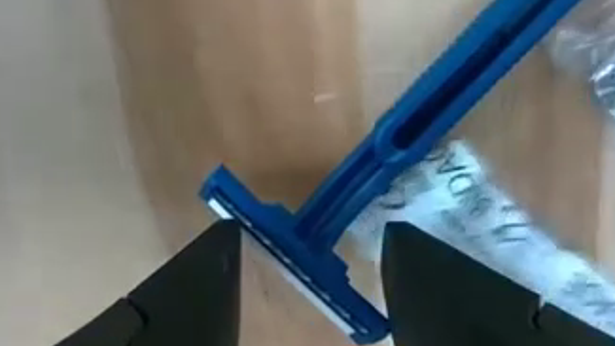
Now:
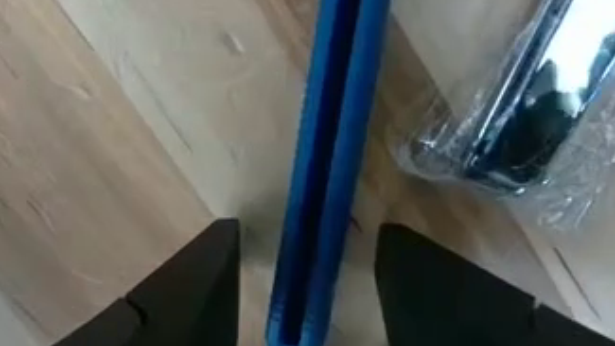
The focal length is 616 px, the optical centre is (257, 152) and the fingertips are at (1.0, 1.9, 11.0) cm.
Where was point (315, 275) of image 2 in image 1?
[453, 104]
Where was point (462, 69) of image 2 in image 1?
out of view
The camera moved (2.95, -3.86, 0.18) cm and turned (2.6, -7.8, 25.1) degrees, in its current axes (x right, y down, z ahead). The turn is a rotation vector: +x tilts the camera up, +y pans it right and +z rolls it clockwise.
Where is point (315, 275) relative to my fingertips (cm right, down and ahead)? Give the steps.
Same point in image 1: (453, 104)
Lens distortion: small
With the camera's turn undone = (453, 104) rotated by (-2.6, 7.8, -25.1) degrees = (510, 29)
Parallax in y = 29 - 275 = -246 px
Pixels from centre = 29 - 152 = -123 px
Depth = (focal length · move down - pixels from centre · move ahead) / parallax = (616 · (-3.86) - (-123) · 0.18) / (-246) = (-2377.76 - (-22.14)) / (-246) = -2355.62 / (-246) = 9.6 cm
Right of the camera = (x - centre x) · depth / focal length = (315 - 257) · 9.6 / 616 = 0.9 cm
Down from the camera = (y - centre y) · depth / focal length = (275 - 152) · 9.6 / 616 = 1.9 cm
Offset = (right, down, depth) - fingertips = (0.9, 1.9, 9.6) - (1.0, 1.9, 11.0) = (-0.1, 0.0, -1.4) cm
Would closing now pinch that exact spot? yes
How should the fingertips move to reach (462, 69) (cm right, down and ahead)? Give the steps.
Same point in image 1: out of view, so can't triangulate
Depth ≈ 9.3 cm
Right of the camera = (x - centre x) · depth / focal length = (462 - 257) · 9.3 / 616 = 3.1 cm
Down from the camera = (y - centre y) · depth / focal length = (69 - 152) · 9.3 / 616 = -1.3 cm
Offset = (right, down, depth) - fingertips = (3.1, -1.3, 9.3) - (1.0, 1.9, 11.0) = (2.1, -3.2, -1.7) cm
Would closing now pinch that exact spot? no
